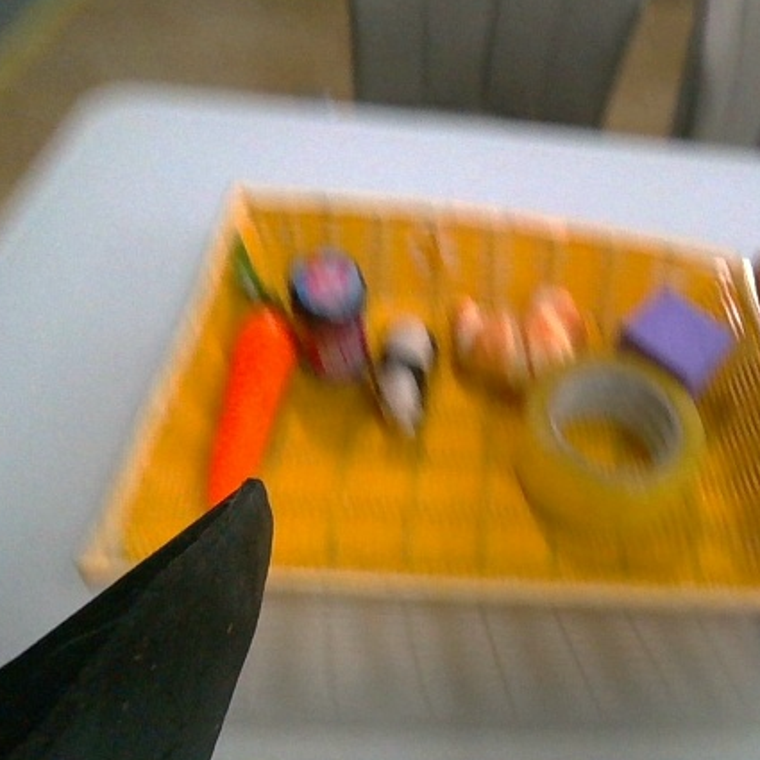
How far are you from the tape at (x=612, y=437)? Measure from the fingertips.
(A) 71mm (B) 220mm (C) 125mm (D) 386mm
D
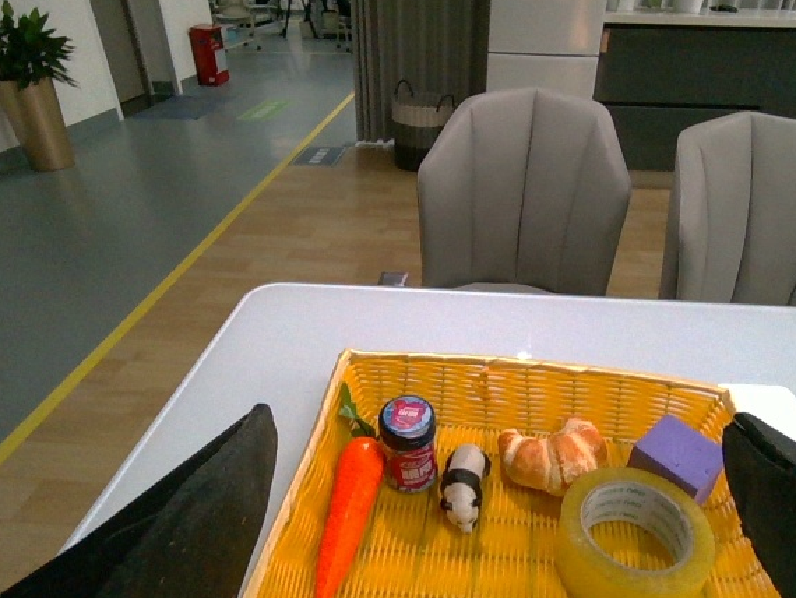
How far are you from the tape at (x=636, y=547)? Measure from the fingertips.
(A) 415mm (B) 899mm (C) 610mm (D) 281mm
A
